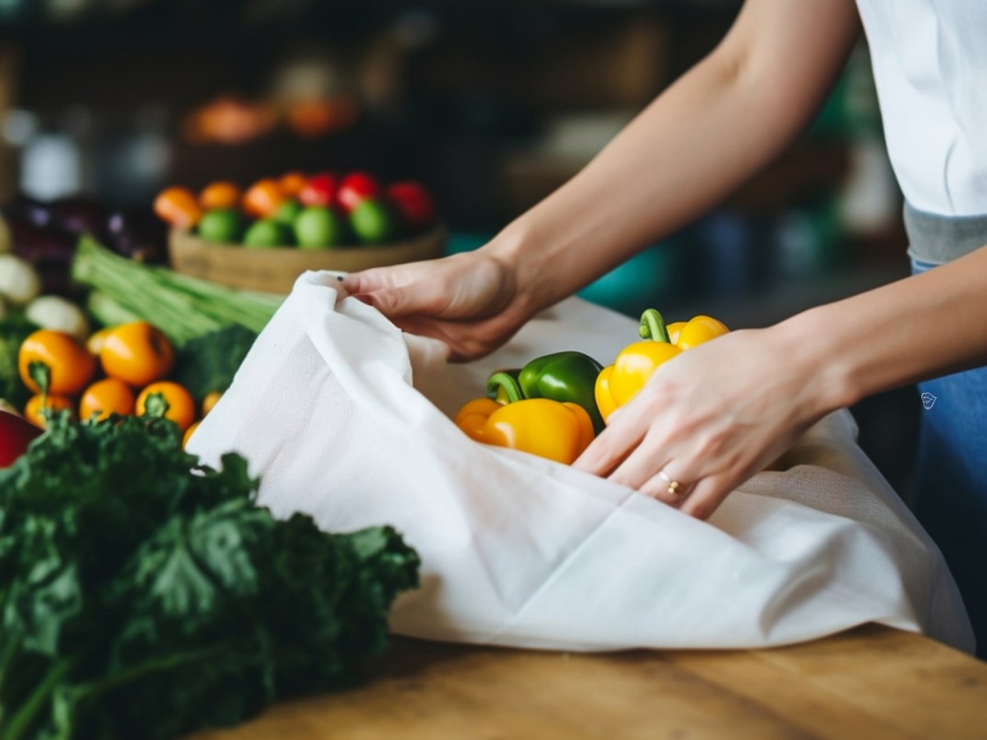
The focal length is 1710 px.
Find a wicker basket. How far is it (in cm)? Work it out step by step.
Pixel: (288, 260)
Endpoints: (172, 265), (442, 252)
Size in pixels = sqrt((442 - 172)**2 + (265 - 252)**2) = 270 px
Real size ~ 25.6 cm
Distance from the camera = focal length * real size / size in pixels = 1710 * 25.6 / 270 = 162.1 cm
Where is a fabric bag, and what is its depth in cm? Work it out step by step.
Pixel: (551, 515)
Endpoints: (219, 403), (966, 622)
Size in pixels = sqrt((966 - 219)**2 + (622 - 403)**2) = 778 px
Real size ~ 48.2 cm
Distance from the camera = focal length * real size / size in pixels = 1710 * 48.2 / 778 = 105.9 cm
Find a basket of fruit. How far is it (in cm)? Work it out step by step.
Pixel: (298, 227)
Endpoints: (169, 235), (436, 221)
Size in pixels = sqrt((436 - 169)**2 + (235 - 221)**2) = 267 px
Real size ~ 26.2 cm
Distance from the camera = focal length * real size / size in pixels = 1710 * 26.2 / 267 = 167.8 cm
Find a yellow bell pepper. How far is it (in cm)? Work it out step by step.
Pixel: (529, 426)
Endpoints: (456, 416), (592, 435)
Size in pixels = sqrt((592 - 456)**2 + (435 - 416)**2) = 137 px
Real size ~ 9.2 cm
Distance from the camera = focal length * real size / size in pixels = 1710 * 9.2 / 137 = 114.8 cm
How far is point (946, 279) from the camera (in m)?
1.084
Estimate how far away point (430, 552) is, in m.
1.050
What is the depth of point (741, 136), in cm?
134.8
